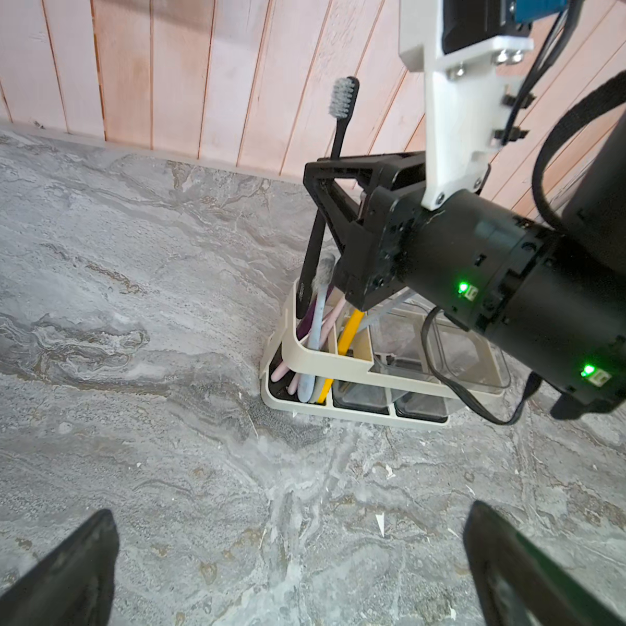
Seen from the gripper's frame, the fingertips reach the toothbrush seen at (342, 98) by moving 29 millimeters to the right, 103 millimeters up and 169 millimeters forward.
